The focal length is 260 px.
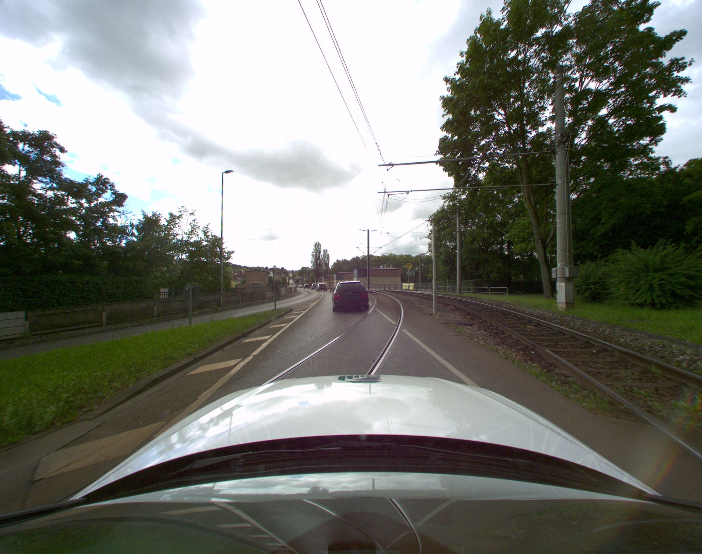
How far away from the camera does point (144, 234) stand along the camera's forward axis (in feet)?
49.2

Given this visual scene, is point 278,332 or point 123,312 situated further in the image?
point 123,312

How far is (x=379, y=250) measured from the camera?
41.0 metres

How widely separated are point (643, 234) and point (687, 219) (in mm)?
2727

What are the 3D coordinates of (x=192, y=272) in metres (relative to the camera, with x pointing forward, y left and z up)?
(20.80, 12.93, 0.25)

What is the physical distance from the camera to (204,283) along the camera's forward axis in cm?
1915

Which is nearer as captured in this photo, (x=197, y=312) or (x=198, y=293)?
(x=197, y=312)

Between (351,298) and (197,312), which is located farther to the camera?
(197,312)

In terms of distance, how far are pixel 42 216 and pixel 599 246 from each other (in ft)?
97.5

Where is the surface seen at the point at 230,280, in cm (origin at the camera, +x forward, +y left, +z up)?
(2155, 1028, -45)

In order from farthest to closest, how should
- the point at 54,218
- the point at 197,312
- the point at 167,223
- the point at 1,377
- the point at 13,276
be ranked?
1. the point at 167,223
2. the point at 197,312
3. the point at 54,218
4. the point at 13,276
5. the point at 1,377

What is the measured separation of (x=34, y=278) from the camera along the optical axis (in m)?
10.5

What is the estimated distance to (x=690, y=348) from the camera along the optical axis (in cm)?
543

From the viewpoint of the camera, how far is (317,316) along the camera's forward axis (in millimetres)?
11892

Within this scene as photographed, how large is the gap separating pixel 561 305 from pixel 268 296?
839 inches

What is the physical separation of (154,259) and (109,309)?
4.42 m

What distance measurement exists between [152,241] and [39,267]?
4576mm

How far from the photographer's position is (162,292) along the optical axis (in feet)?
53.9

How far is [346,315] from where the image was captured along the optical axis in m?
11.8

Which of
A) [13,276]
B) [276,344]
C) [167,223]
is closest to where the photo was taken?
[276,344]

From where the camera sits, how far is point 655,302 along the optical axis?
922cm

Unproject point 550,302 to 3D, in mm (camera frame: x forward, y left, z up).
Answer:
(14000, -10359, -1402)

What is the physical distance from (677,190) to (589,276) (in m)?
8.57
